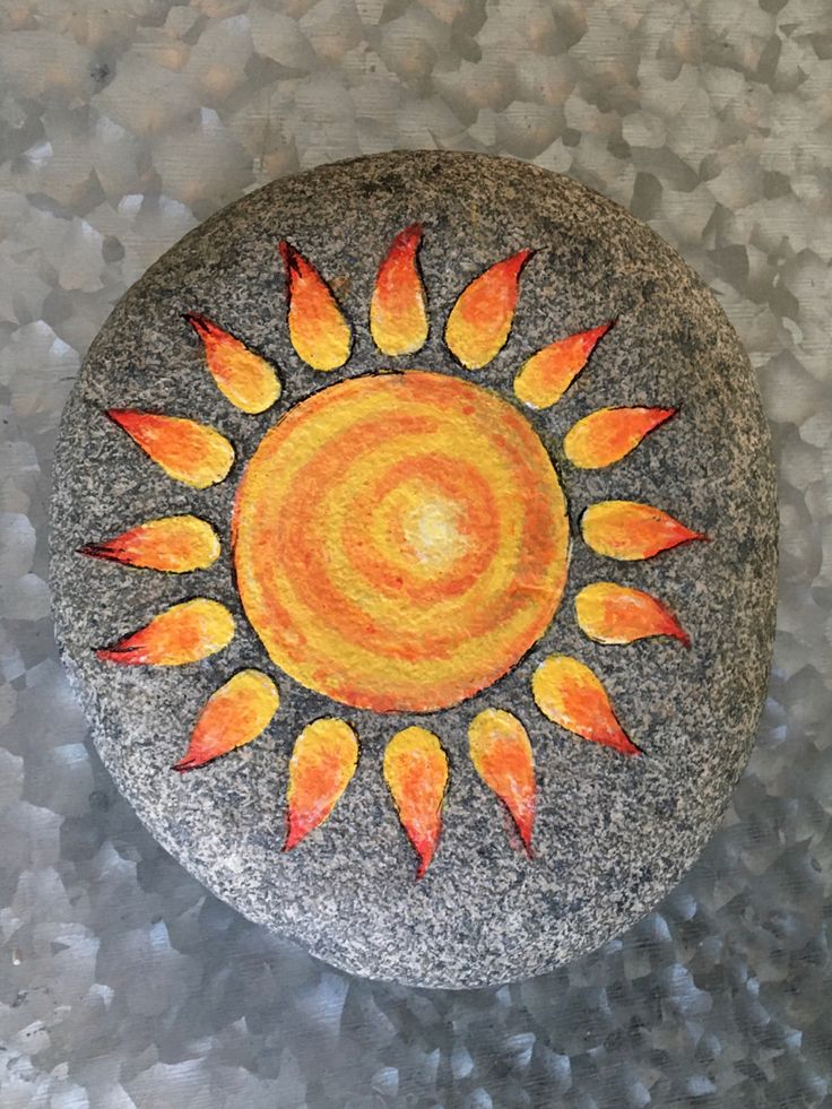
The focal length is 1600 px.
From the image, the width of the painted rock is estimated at 89mm.
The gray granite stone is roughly 90mm across.
